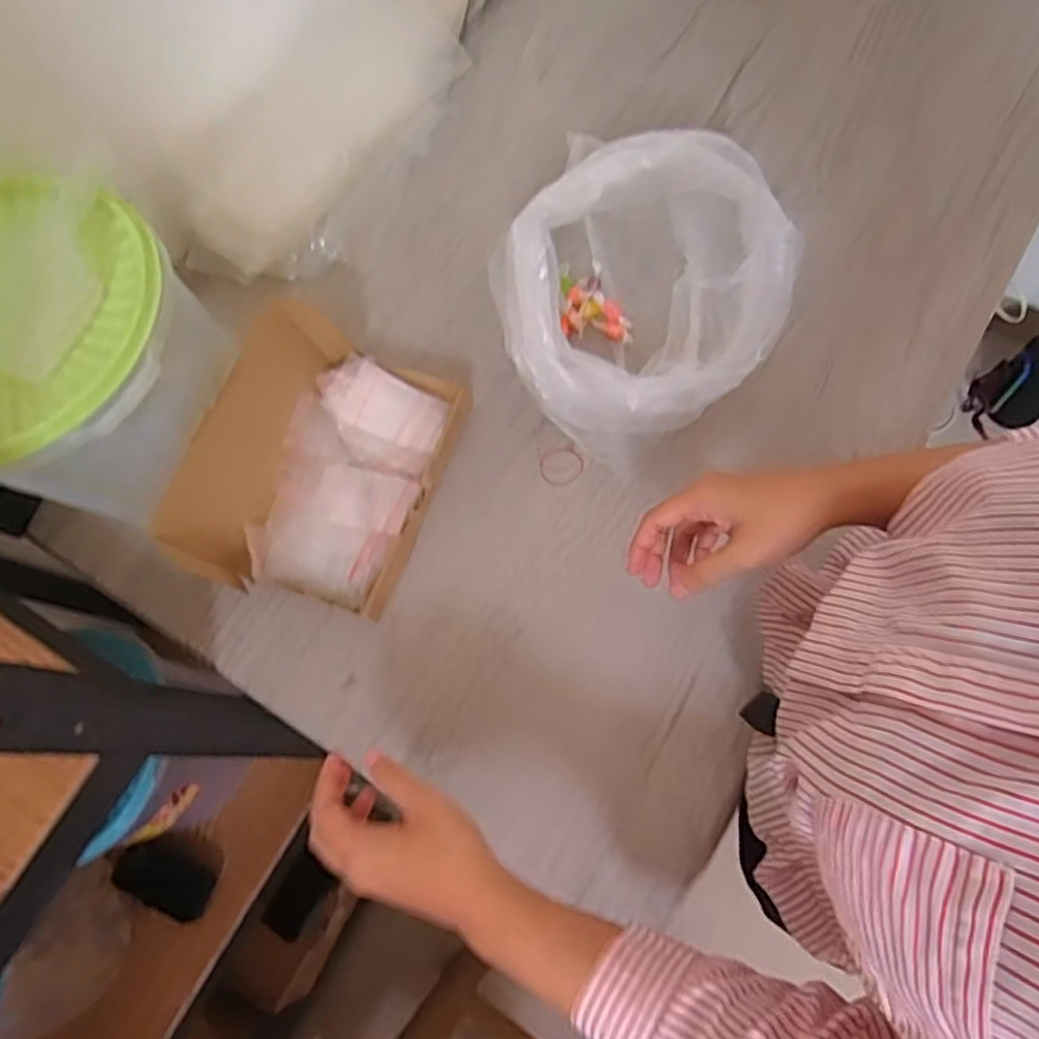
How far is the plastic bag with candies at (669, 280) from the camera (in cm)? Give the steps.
Opposite edges: (625, 136), (625, 470)
Physical span: about 25.2 cm
Span in pixels = 470 - 136 = 334 px
Focal length: about 730 px
Depth = focal length * physical span / span in pixels = 730 * 25.2 / 334 = 55.1 cm
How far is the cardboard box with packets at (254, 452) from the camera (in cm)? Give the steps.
Opposite edges: (325, 315), (193, 573)
Physical span: about 22.7 cm
Span in pixels = sqrt((325 - 193)^2 + (573 - 315)^2) = 290 px
Depth = focal length * physical span / span in pixels = 730 * 22.7 / 290 = 57.1 cm
